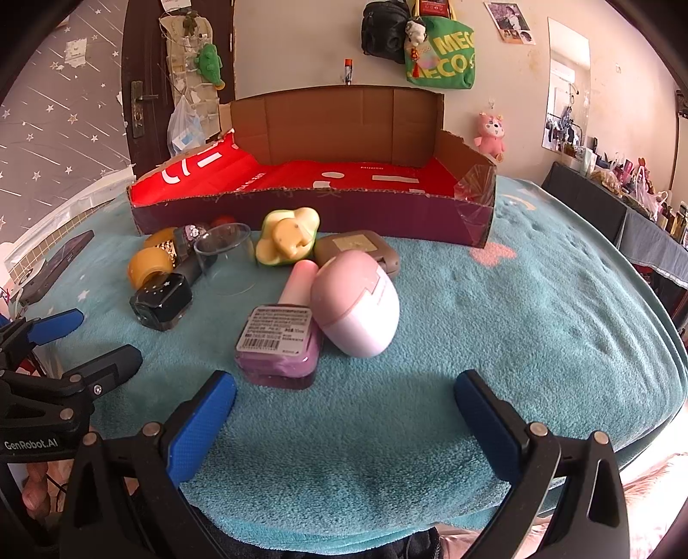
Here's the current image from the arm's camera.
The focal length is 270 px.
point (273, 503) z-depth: 7.0 centimetres
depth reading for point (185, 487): 6.9 centimetres
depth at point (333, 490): 7.5 centimetres
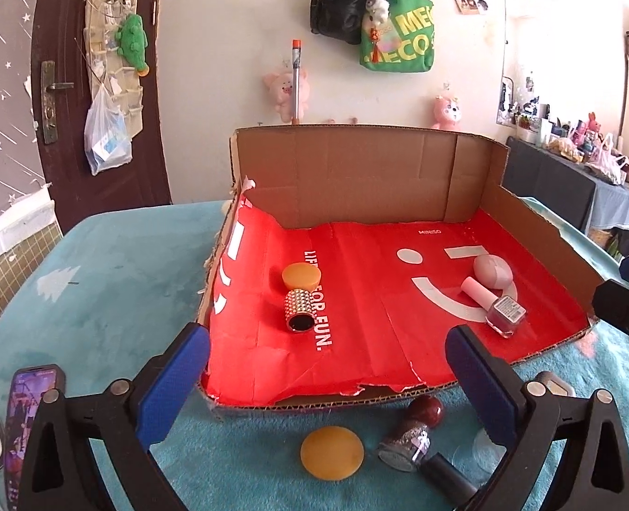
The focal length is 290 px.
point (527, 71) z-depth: 98.3 centimetres
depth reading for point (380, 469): 14.2 centimetres
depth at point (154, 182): 122.3 centimetres
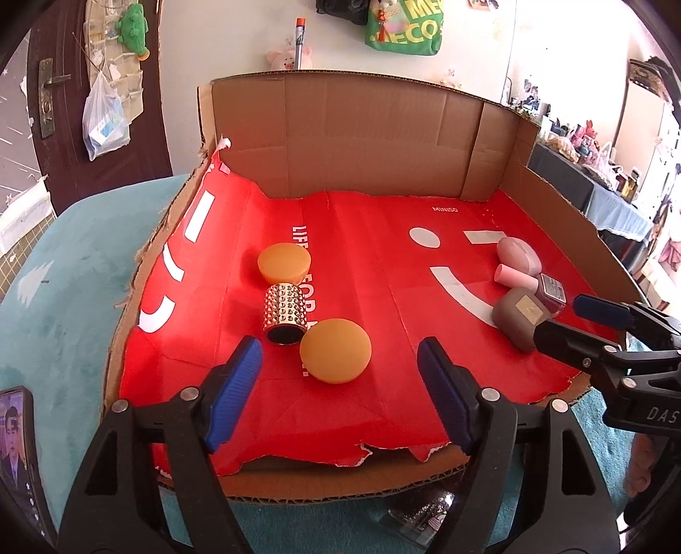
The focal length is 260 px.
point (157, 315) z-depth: 11.0 centimetres
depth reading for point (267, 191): 26.2 centimetres
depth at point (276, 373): 13.6 centimetres
